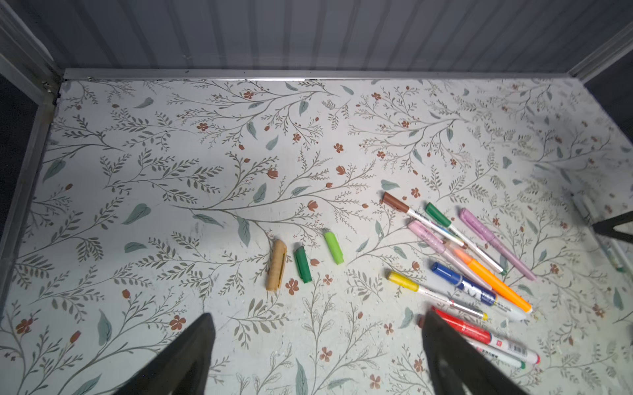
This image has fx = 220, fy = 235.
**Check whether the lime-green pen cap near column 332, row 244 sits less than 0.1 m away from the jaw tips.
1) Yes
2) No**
2

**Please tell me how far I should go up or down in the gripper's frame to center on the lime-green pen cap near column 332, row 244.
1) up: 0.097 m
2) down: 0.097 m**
2

